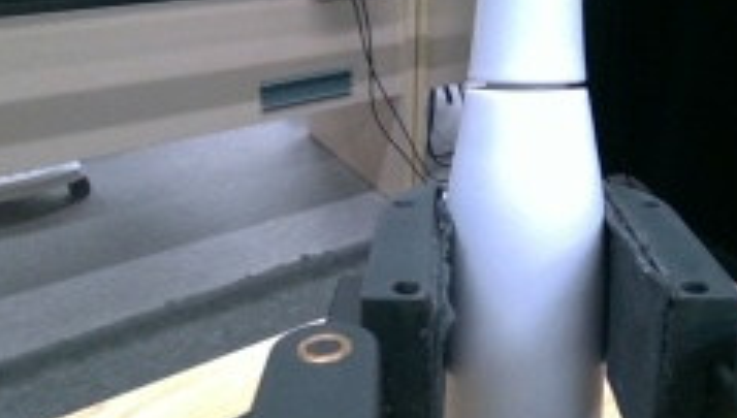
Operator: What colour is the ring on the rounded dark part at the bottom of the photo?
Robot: The ring is a copper or orange-brown colour.
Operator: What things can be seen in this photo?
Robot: A smooth white bottle-shaped object between dark gripper jaws, a beige cabinet or desk with a handle, some thin cables, a grey floor and a light wooden surface.
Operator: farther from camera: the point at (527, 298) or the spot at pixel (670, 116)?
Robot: The spot at pixel (670, 116).
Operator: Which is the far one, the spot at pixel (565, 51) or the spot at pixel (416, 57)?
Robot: The spot at pixel (416, 57).
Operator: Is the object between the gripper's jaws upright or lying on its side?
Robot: Upright
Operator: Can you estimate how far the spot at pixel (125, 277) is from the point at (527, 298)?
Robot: 1581 mm.
